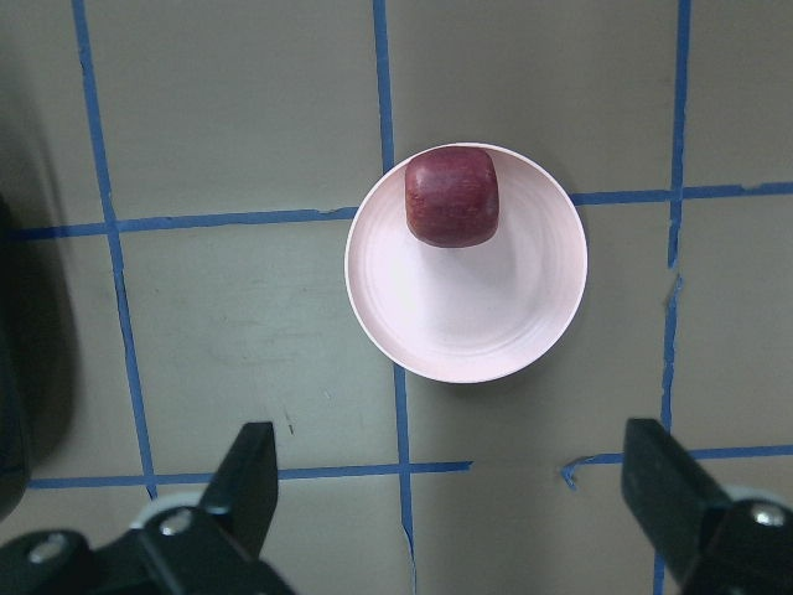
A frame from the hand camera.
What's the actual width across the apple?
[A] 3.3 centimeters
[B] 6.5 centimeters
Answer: B
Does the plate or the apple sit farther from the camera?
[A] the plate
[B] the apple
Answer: A
